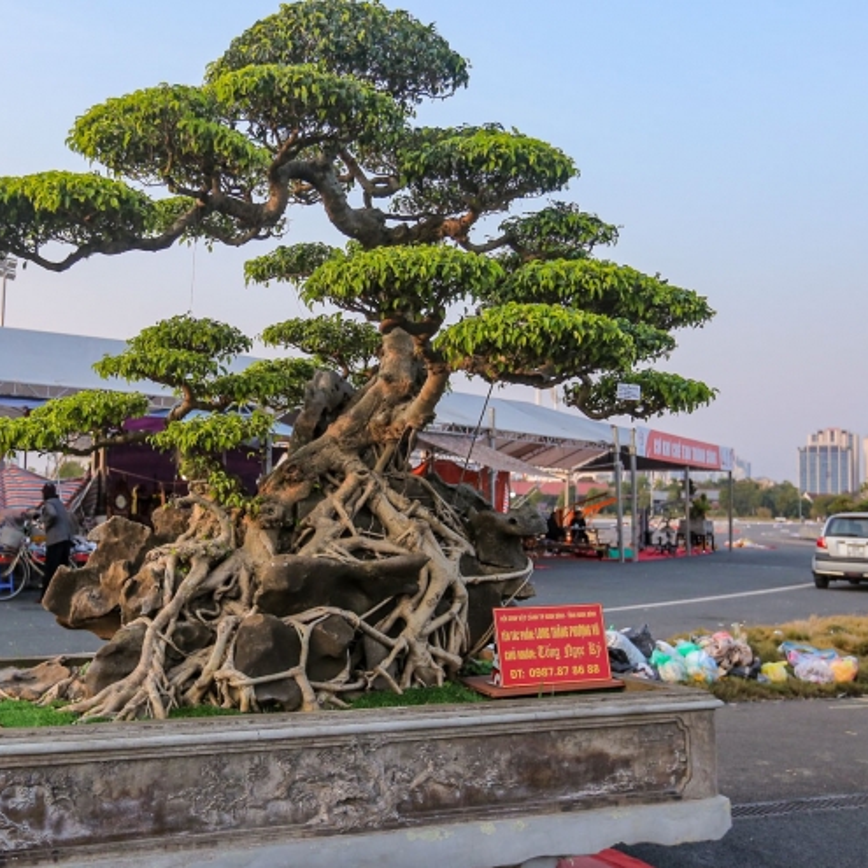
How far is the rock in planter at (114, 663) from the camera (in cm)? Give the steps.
Endpoints: (85, 687), (146, 628)
Real size ≈ 31.7 cm
Size in the image = √((146 − 85)² + (687 − 628)²) = 85 px
Focal length ≈ 1070 px
Depth = focal length × real size ÷ size in the image = 1070 × 31.7 ÷ 85 = 399.0 cm
